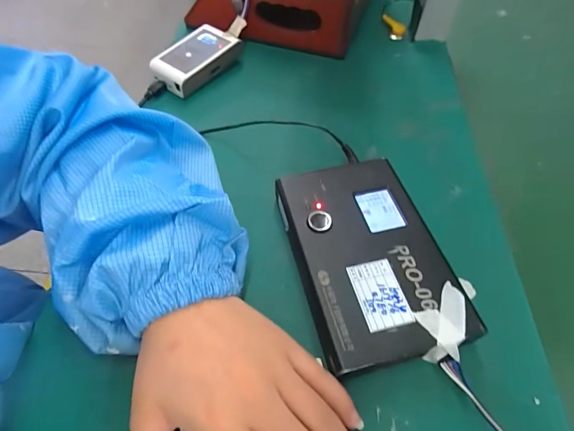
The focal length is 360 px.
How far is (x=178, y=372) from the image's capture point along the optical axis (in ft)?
0.62

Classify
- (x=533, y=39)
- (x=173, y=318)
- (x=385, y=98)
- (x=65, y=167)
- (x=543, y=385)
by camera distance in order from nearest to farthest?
1. (x=173, y=318)
2. (x=543, y=385)
3. (x=65, y=167)
4. (x=385, y=98)
5. (x=533, y=39)

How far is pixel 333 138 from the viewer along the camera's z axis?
32.2cm

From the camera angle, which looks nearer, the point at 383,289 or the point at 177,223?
the point at 177,223

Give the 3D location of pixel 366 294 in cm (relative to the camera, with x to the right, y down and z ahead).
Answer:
(5.2, 5.2, 23.6)

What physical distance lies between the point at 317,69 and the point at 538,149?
1.478 feet

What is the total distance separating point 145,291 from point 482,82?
628mm

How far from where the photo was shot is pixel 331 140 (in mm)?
323

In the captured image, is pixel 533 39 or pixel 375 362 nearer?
pixel 375 362

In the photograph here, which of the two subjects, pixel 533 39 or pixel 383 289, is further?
pixel 533 39

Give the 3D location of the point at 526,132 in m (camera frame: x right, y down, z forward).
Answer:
(0.414, -0.143, 0.623)

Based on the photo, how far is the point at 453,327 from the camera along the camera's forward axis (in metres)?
0.22

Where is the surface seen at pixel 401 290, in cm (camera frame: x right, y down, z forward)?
(7.6, 5.0, 23.8)

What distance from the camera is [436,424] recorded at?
0.703 feet

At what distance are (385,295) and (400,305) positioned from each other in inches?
0.42

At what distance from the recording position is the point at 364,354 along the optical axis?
214 millimetres

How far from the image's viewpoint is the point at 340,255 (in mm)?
252

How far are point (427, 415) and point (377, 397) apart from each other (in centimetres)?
3.0

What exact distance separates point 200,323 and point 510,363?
0.20 metres

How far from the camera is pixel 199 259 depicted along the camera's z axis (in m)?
0.22

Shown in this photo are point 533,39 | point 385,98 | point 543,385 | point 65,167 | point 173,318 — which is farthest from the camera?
point 533,39

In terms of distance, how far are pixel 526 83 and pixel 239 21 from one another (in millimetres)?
471

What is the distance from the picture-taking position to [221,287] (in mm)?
220
